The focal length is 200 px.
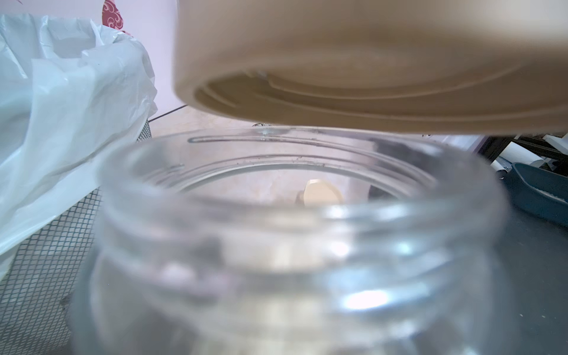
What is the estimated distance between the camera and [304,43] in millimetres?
42

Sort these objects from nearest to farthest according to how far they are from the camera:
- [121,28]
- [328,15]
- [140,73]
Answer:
[328,15] → [140,73] → [121,28]

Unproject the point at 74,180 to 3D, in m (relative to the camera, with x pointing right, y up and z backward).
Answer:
(-0.131, -0.006, -0.122)

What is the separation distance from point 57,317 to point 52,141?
0.166 m

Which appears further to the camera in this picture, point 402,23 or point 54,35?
point 54,35

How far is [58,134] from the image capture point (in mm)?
99

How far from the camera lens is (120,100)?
130mm

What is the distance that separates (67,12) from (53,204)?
605 millimetres

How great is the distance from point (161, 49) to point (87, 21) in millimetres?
581

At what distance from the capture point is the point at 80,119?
0.106 metres

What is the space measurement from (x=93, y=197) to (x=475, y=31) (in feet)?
0.738

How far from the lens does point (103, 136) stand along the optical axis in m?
0.125

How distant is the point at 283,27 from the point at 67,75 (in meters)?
0.118

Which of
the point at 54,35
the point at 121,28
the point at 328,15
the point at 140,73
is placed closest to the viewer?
the point at 328,15

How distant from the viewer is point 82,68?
100mm

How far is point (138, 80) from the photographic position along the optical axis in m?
0.145

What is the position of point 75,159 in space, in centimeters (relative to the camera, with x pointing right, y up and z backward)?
(-12.2, 0.6, -11.4)

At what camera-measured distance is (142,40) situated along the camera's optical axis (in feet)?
2.025

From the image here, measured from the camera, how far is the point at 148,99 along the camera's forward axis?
0.171m

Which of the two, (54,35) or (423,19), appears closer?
(423,19)

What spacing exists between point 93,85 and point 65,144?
0.108 feet

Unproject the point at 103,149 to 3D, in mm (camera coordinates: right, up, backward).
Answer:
(-122, 13, -132)
